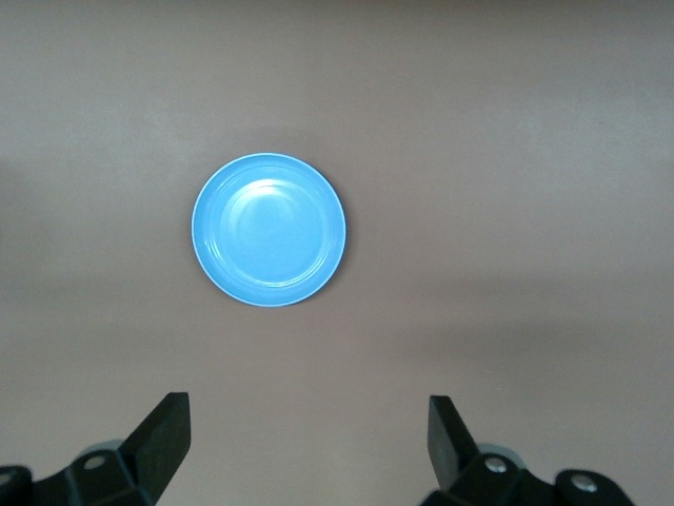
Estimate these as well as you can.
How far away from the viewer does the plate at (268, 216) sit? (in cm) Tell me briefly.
It's 53.7 cm away.

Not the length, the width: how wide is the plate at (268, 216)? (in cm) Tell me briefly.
Around 20.0 cm across.

